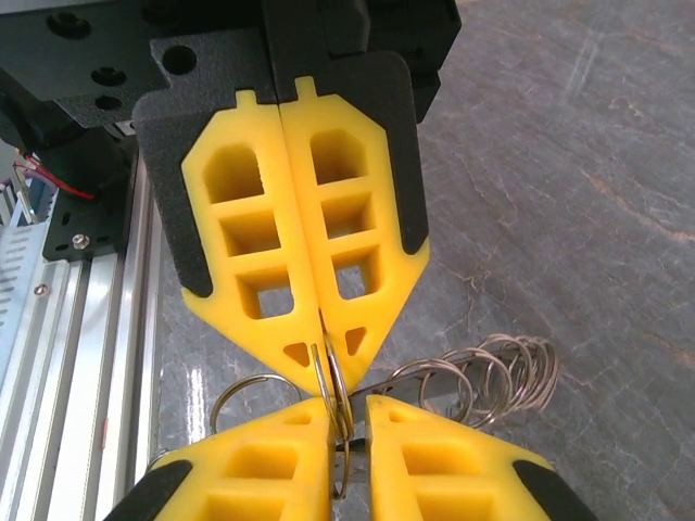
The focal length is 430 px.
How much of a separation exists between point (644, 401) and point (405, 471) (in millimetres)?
282

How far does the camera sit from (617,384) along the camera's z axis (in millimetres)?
277

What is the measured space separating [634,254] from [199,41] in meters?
0.362

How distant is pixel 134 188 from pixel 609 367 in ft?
1.424

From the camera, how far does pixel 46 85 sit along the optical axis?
0.089 metres

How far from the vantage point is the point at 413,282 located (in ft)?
0.303

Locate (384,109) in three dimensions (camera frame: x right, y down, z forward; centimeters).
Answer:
(0.7, -3.0, 8.5)

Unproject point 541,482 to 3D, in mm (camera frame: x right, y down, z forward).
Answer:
(26, 31, 59)

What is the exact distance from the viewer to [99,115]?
10.3cm

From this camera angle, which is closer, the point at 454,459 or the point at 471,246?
the point at 454,459

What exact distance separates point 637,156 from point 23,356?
0.552 m

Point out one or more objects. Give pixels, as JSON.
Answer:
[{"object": "keyring", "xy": [501, 375]}]

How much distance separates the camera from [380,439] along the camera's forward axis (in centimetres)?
7.1

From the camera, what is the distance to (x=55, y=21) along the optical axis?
7.8 cm

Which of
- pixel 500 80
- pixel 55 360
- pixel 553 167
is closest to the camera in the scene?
pixel 55 360

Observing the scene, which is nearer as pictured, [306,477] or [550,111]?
[306,477]

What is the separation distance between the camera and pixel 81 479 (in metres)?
0.265

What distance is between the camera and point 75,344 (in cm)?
32.2
